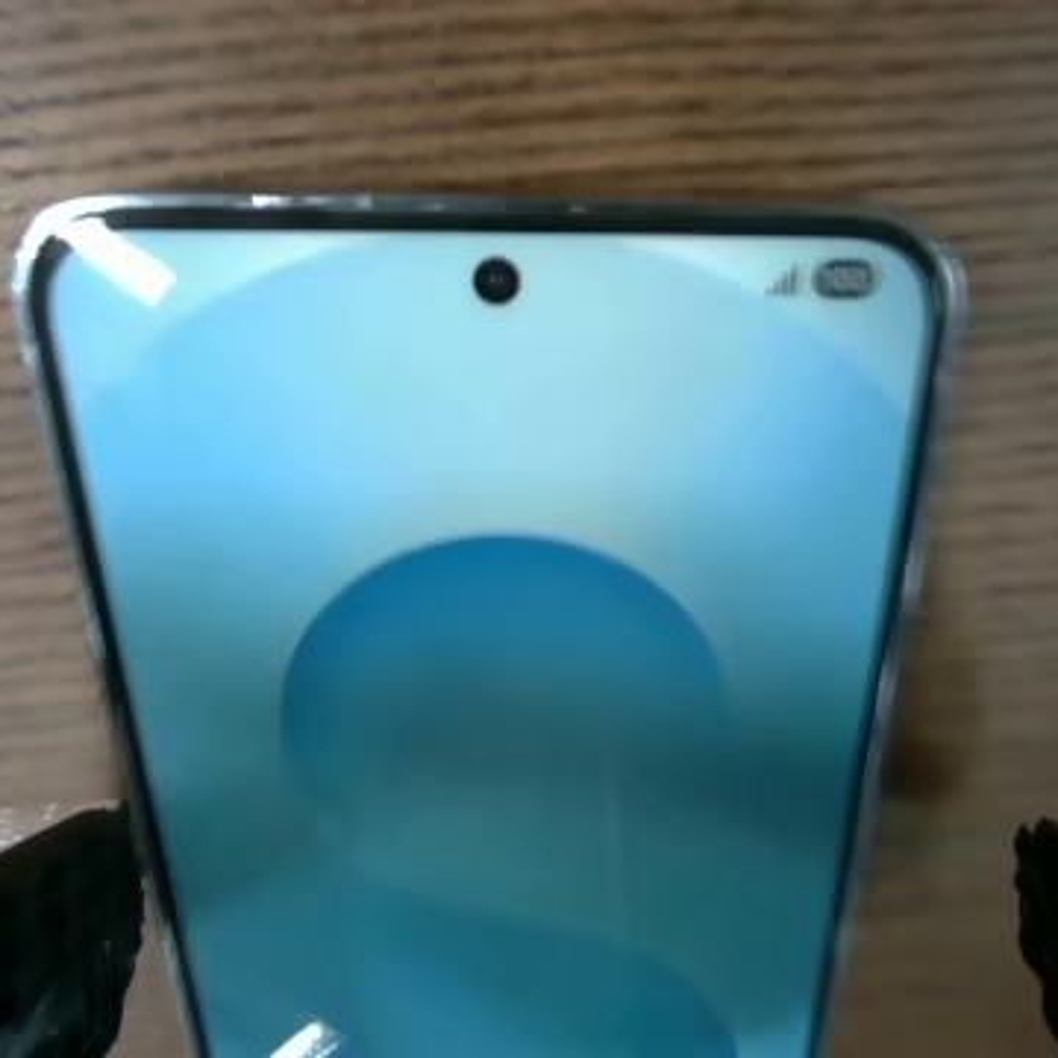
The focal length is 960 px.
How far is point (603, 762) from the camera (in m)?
0.093
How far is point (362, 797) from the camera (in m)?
0.092
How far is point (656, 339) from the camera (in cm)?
7.8
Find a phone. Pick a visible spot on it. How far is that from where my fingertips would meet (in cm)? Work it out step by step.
Where the fingertips would meet: pixel (590, 870), depth ≈ 9.5 cm
Phone: pixel (492, 451), depth ≈ 8.0 cm
Forward = object depth - fingertip depth = 8.0 - 9.5 = -1.5 cm
Right of the fingertips ≈ -0.8 cm
Down from the fingertips ≈ -4.1 cm
Straight-line distance = √(forward² + right² + down²) = √((-1.5)² + (-0.8)² + (-4.1)²) = 4.4 cm
